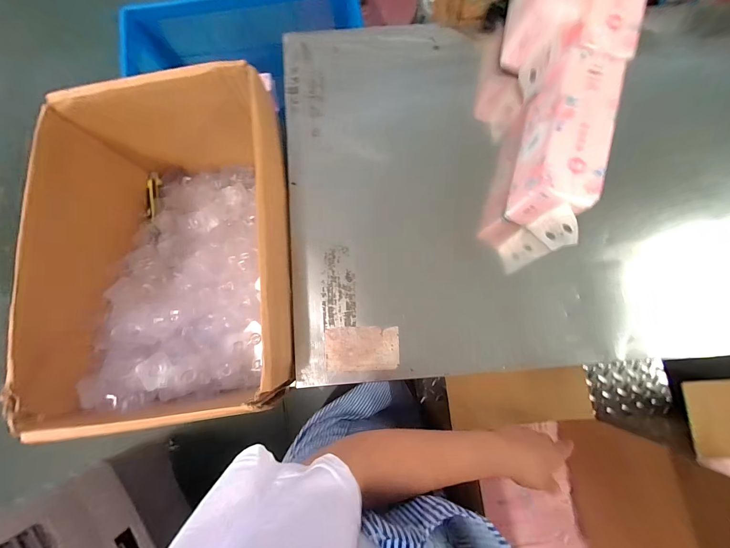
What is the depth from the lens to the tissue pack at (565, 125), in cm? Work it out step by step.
Edges: (575, 45), (539, 217)
Actual size parallel to the image plane ~ 30.2 cm
Apparent size = sqrt((575 - 539)**2 + (217 - 45)**2) = 176 px
Focal length ~ 310 px
Depth = focal length * actual size / apparent size = 310 * 30.2 / 176 = 53.2 cm
